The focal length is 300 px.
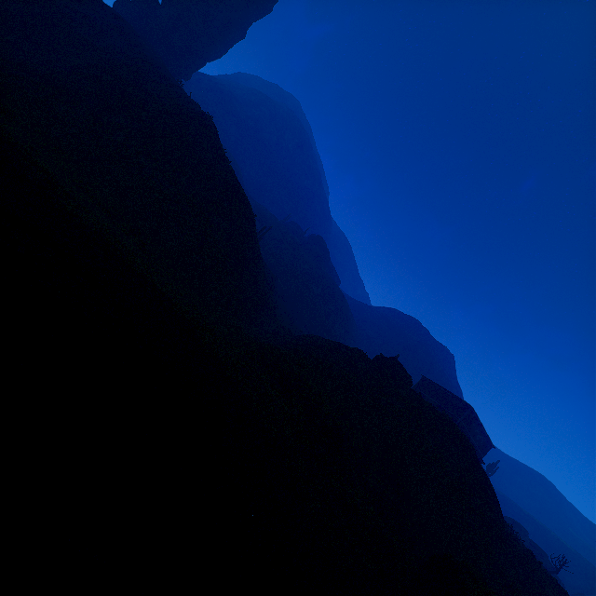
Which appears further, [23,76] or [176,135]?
[176,135]

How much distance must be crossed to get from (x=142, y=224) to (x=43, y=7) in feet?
79.0

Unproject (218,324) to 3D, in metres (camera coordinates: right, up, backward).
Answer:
(-5.29, -1.76, -19.78)

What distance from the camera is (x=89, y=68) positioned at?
24.6m

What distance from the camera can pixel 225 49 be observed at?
53812 millimetres

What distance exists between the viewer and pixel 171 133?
2670cm

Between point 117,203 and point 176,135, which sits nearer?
point 117,203

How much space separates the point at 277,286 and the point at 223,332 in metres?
32.1

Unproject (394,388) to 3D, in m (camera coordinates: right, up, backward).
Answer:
(8.18, -7.71, -25.30)

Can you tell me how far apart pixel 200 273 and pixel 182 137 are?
13695mm

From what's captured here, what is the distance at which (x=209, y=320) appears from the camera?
18.1 m

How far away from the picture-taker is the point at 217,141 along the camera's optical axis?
3219cm

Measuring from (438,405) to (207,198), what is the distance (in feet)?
125

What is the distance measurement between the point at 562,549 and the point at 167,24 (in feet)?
419

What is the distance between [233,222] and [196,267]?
6567 millimetres

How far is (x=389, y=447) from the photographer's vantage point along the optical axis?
19.8 meters

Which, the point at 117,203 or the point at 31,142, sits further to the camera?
the point at 117,203

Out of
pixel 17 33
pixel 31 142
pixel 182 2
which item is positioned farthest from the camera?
pixel 182 2

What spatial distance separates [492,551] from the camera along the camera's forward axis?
62.2ft

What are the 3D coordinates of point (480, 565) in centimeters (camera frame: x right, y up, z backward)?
(1102, -1613, -1795)

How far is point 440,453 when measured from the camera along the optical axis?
845 inches

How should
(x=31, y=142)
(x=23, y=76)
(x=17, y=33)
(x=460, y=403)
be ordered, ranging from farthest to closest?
(x=460, y=403) → (x=17, y=33) → (x=23, y=76) → (x=31, y=142)

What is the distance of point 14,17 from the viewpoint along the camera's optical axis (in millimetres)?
23016
